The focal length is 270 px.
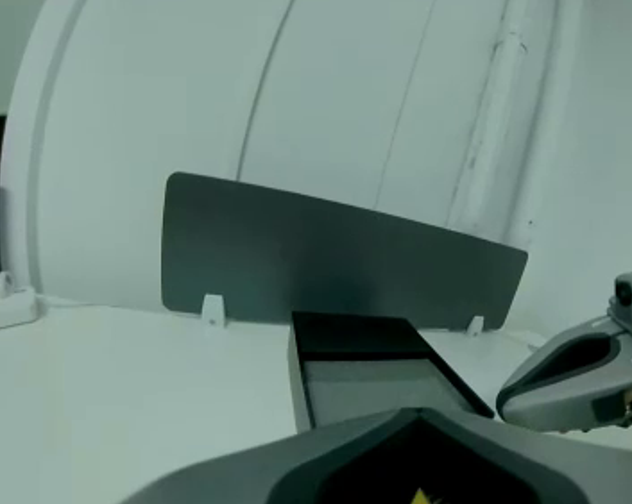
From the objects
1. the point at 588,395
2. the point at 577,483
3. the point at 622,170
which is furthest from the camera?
the point at 622,170

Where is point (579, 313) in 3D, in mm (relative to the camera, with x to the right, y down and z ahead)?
(763, 180, 532)

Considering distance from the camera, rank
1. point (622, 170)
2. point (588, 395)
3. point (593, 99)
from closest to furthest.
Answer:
point (588, 395)
point (622, 170)
point (593, 99)

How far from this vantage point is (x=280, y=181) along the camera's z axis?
0.583 metres

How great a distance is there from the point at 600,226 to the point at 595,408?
0.813 m

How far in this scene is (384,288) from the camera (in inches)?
21.07

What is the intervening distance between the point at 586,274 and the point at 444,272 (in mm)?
501

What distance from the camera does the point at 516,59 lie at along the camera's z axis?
1.579ft

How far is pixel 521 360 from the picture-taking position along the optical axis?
48.0 cm

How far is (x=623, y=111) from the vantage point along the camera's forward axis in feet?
1.435

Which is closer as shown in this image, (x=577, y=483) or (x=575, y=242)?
(x=577, y=483)

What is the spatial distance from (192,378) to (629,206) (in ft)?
3.539

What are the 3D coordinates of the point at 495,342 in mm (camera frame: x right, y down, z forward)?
(450, 238, 567)

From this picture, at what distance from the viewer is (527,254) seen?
0.561m

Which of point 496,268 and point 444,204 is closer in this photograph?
point 496,268

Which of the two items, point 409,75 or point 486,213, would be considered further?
point 486,213

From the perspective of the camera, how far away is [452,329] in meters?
0.592

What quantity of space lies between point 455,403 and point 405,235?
0.331 meters

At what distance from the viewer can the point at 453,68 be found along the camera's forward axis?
0.553 m

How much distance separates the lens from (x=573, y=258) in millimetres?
572

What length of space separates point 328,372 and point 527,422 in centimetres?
23.6

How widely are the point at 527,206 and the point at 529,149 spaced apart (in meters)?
0.182

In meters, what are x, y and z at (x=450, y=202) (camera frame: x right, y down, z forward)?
(0.337, -0.135, 0.634)
